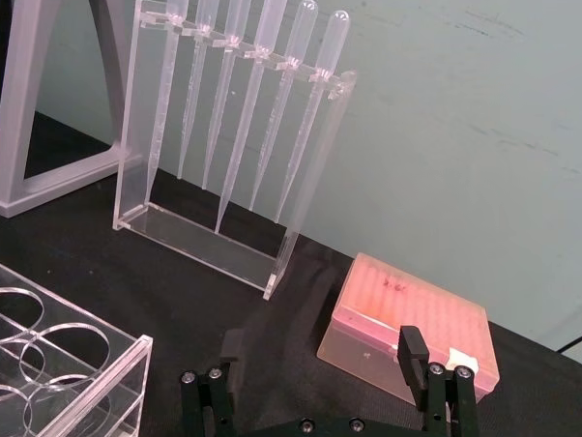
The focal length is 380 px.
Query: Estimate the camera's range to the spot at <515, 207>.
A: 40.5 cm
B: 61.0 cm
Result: B
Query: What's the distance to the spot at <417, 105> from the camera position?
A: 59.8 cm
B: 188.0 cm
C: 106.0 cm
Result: A
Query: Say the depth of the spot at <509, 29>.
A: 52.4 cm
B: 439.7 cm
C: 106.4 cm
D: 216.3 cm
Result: A
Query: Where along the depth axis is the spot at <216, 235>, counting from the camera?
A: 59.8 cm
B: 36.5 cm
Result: B
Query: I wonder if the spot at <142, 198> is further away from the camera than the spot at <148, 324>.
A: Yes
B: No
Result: A
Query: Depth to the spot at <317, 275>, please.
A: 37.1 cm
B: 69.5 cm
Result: A
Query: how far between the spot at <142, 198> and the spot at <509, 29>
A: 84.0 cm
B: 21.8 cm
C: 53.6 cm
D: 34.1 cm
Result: C
